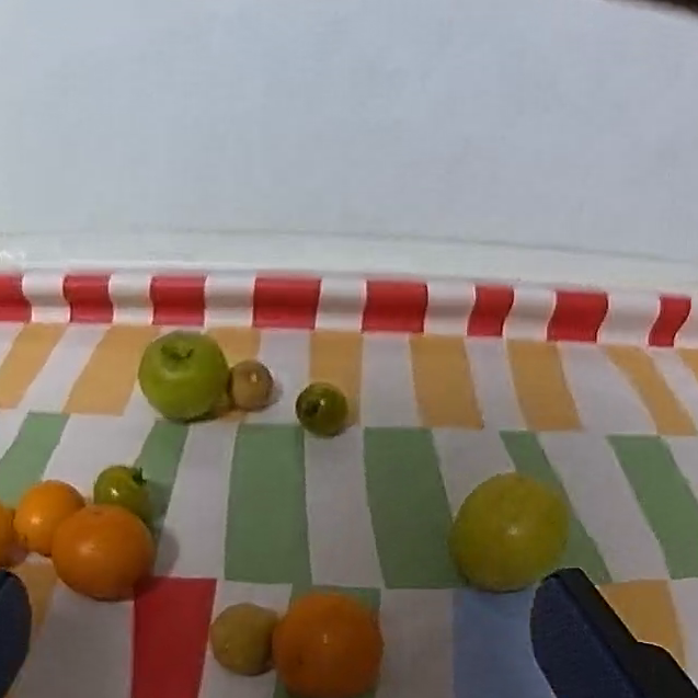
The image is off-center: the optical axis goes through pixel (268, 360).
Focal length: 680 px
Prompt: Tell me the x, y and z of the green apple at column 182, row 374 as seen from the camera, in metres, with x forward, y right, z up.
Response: (0.355, -0.052, 0.003)

